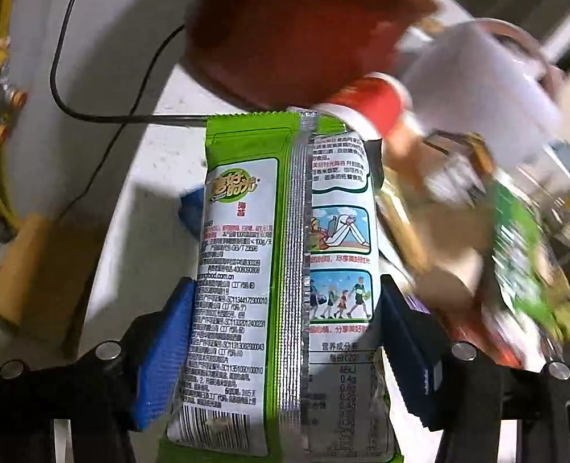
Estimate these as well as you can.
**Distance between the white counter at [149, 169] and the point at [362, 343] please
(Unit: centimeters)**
18.4

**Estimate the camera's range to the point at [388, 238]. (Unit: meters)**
0.254

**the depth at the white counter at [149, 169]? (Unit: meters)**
0.223

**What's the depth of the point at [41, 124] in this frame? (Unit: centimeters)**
53.5

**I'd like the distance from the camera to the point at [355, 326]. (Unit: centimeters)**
10.2

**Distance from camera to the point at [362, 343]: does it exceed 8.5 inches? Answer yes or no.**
No

